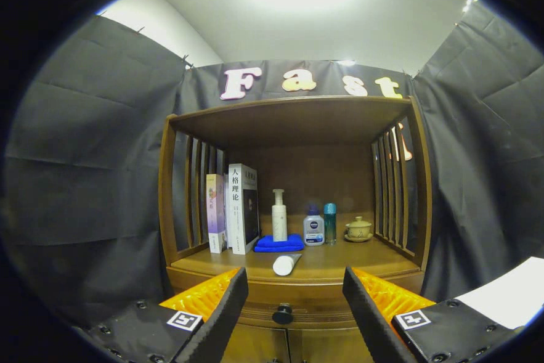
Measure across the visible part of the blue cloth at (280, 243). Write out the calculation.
True size ≈ 13.1 cm
Edge pixels: (255, 245), (303, 242)
Apparent size = √((303 − 255)² + (245 − 242)²) = 48 px
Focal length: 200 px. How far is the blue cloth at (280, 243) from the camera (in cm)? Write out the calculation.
Depth = focal length × true size / apparent size = 200 × 13.1 / 48 = 54.6 cm
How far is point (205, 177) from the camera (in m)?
0.545
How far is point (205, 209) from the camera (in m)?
0.538
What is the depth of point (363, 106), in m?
0.395
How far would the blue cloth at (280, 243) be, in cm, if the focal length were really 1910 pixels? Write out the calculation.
Depth = focal length × true size / apparent size = 1910 × 13.1 / 48 = 521.3 cm
